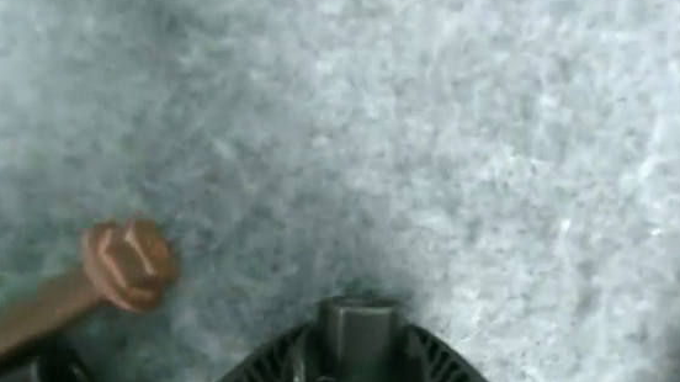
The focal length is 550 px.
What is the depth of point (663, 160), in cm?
12.0
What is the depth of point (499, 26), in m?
0.119
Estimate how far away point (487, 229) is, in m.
0.119
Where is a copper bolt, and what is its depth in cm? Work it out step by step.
Location: (127, 269)
Edges: (1, 310), (169, 250)
Size in pixels = √((169 - 1)² + (310 - 250)²) = 178 px
Physical size ≈ 3.5 cm
Depth = focal length × physical size / size in pixels = 550 × 3.5 / 178 = 10.8 cm
